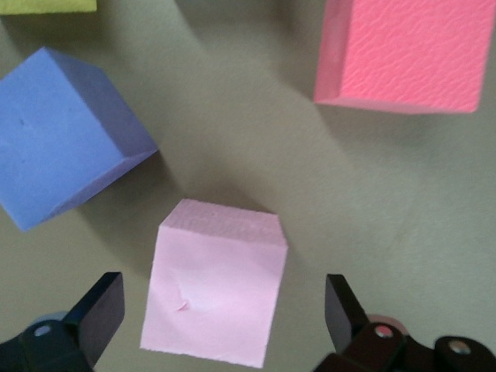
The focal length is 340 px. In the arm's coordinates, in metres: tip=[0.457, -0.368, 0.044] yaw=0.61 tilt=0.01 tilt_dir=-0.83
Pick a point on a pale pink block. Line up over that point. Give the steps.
Pale pink block: at (220, 256)
Going straight down, the gripper lands at: (224, 293)
Offset right in the image ≈ -0.001 m
Offset up in the image ≈ 0.021 m
Image right, in the arm's axes = (cos(yaw), sin(yaw)) = (cos(0.61), sin(0.61)) = (0.820, 0.573)
Image up, in the arm's axes = (-sin(yaw), cos(yaw)) = (-0.573, 0.820)
Move = offset right × image right + offset up × image up = -0.001 × (0.820, 0.573) + 0.021 × (-0.573, 0.820) = (-0.013, 0.017) m
Target = tip + move = (0.457, -0.368) + (-0.013, 0.017) = (0.444, -0.351) m
Length of the move = √((-0.013)² + 0.017²) = 0.021 m
Lined up before moving (within 0.02 m)? 0.021 ≥ 0.02, so no
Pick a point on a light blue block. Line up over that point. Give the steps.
Light blue block: at (51, 135)
Going straight down, the gripper lands at: (224, 293)
Offset right in the image ≈ -0.074 m
Offset up in the image ≈ 0.077 m
Image right, in the arm's axes = (cos(yaw), sin(yaw)) = (cos(0.61), sin(0.61)) = (0.820, 0.573)
Image up, in the arm's axes = (-sin(yaw), cos(yaw)) = (-0.573, 0.820)
Move = offset right × image right + offset up × image up = -0.074 × (0.820, 0.573) + 0.077 × (-0.573, 0.820) = (-0.105, 0.021) m
Target = tip + move = (0.457, -0.368) + (-0.105, 0.021) = (0.352, -0.347) m
Length of the move = √((-0.105)² + 0.021²) = 0.107 m
Lined up before moving (within 0.02 m)? 0.107 ≥ 0.02, so no
